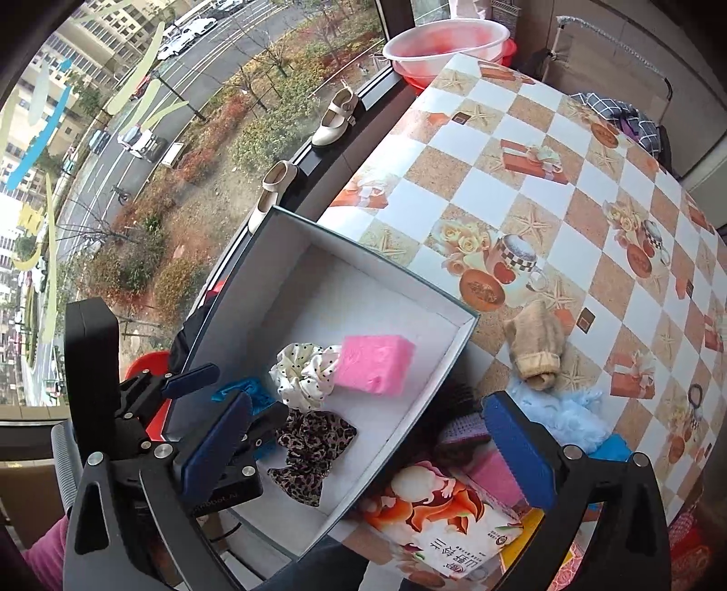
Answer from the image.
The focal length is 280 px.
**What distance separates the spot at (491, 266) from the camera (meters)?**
It's about 0.281 m away.

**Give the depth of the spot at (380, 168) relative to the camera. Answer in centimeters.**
Roughly 32.4 cm from the viewpoint.

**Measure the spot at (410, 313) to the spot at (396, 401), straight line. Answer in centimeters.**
Best guess: 9.4 cm.

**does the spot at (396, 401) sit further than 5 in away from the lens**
Yep.

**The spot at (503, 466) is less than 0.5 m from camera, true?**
Yep.

